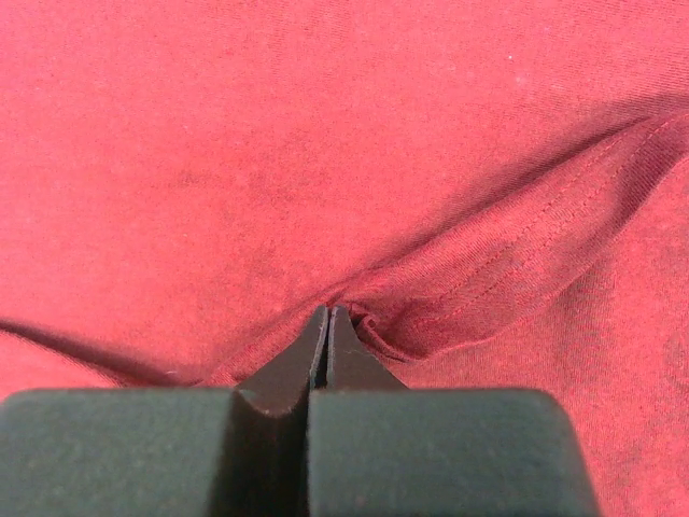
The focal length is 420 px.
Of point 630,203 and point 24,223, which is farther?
point 24,223

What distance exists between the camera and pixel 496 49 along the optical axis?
0.448ft

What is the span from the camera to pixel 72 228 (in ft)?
0.555

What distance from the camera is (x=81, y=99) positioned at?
0.514ft

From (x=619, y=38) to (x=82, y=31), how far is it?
7.22 inches

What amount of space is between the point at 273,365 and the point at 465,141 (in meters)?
0.099

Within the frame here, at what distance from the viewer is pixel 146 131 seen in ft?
0.514

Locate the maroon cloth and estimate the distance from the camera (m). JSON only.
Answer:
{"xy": [269, 129], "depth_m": 0.151}

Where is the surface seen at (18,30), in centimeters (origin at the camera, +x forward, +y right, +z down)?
(15.4, -12.1, -8.4)

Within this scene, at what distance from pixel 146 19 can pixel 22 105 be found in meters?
0.061

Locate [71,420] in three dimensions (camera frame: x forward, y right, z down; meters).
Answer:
(0.033, -0.022, 0.013)

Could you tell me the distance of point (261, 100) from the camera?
0.149 m

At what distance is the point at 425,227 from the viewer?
0.496 ft

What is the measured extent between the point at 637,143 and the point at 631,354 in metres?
0.074

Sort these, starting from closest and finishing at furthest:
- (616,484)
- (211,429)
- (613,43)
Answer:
(211,429)
(613,43)
(616,484)

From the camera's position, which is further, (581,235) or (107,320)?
(107,320)

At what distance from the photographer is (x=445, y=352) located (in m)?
0.154

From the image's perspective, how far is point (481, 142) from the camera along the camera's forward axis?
14.3 cm
